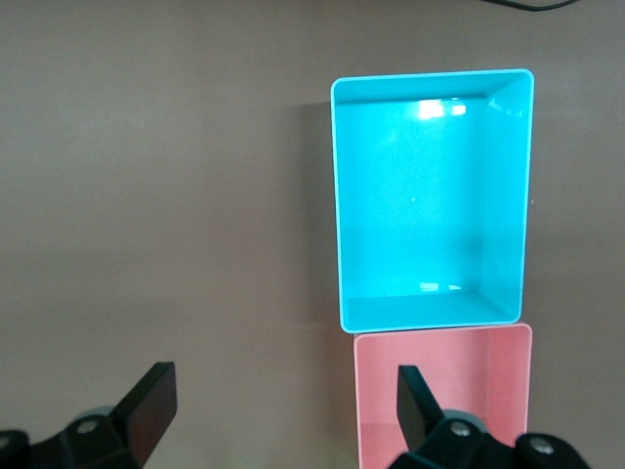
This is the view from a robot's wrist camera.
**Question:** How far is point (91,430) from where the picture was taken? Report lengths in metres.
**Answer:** About 0.104 m

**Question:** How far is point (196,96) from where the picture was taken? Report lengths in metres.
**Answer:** About 0.537 m

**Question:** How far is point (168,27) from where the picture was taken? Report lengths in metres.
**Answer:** About 0.520 m

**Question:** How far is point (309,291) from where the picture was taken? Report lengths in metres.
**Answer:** About 0.589 m

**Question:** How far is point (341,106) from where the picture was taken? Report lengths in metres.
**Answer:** About 0.540 m

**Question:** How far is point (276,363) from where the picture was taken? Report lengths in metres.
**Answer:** About 0.609 m

